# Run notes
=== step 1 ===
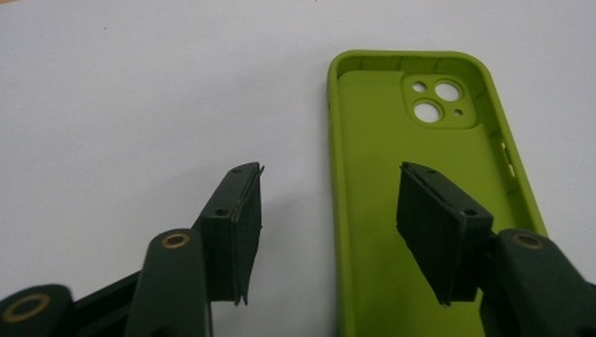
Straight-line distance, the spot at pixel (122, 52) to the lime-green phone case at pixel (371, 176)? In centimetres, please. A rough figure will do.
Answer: 14 cm
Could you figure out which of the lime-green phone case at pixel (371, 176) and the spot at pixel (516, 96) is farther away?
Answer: the spot at pixel (516, 96)
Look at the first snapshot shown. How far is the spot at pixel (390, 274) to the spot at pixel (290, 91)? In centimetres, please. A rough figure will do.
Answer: 9 cm
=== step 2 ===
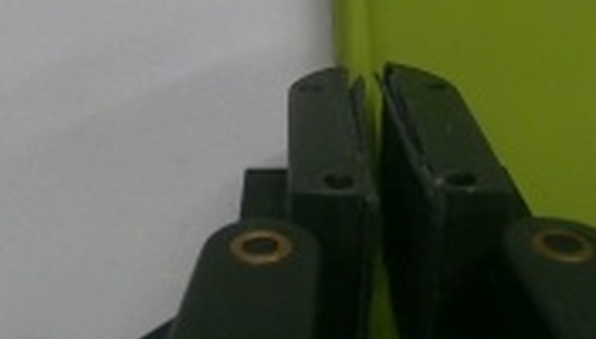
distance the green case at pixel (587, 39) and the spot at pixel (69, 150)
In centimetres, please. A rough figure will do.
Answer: 8 cm
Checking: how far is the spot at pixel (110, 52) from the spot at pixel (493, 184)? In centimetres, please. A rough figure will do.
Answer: 7 cm
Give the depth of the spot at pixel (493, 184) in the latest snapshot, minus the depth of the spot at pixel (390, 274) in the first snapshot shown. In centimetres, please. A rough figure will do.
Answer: -4 cm
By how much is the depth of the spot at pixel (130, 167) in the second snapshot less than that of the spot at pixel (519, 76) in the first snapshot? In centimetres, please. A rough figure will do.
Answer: 4 cm
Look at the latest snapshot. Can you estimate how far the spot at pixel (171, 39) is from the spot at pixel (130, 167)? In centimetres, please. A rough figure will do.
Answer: 2 cm
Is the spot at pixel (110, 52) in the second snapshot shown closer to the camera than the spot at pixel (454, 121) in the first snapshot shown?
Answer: yes
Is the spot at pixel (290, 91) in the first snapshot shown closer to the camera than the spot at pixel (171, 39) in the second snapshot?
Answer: no
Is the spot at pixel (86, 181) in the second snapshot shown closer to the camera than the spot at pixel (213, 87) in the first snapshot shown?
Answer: yes
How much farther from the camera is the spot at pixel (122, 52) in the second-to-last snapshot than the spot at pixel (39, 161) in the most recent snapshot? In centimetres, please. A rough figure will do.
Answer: 5 cm
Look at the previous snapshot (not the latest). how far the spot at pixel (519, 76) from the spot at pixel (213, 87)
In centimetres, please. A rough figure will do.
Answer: 16 cm
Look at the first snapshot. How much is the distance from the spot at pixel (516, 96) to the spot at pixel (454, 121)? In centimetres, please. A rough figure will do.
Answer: 4 cm
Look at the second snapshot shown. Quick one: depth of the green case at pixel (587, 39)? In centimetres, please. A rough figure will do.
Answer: 11 cm
